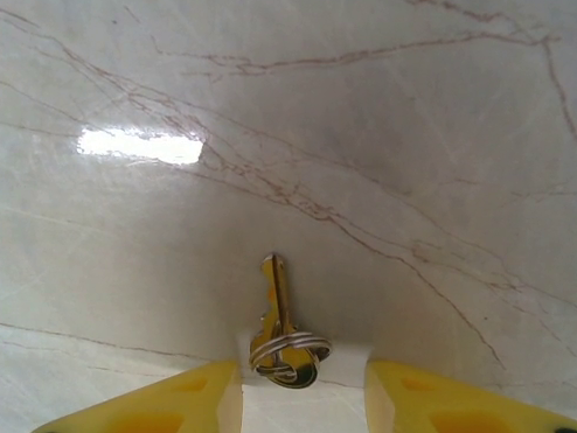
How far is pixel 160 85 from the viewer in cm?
6.5

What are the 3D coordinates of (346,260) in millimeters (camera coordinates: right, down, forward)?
(10, 7, 77)

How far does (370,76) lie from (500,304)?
0.045 metres

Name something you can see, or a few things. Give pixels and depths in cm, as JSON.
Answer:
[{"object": "marble-look table", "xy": [453, 104], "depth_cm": 6.0}, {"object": "key", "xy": [275, 308], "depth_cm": 8.3}]

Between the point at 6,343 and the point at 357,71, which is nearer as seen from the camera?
the point at 357,71

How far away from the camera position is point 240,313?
3.44 inches

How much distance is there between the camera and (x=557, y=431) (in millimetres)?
62

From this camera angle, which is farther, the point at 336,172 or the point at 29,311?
the point at 29,311

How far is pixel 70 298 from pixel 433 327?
7.0cm

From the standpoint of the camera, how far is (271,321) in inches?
3.34

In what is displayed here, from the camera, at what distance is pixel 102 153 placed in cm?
7.3

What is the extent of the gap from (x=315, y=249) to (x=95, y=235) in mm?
40

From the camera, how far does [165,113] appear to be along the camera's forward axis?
0.068 m

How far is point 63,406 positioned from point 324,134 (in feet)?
0.317

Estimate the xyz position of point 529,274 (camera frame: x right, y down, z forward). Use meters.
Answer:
(0.039, 0.009, 0.073)

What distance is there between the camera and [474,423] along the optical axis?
0.231 ft

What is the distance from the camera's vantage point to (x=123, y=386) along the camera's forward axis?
10.5 centimetres
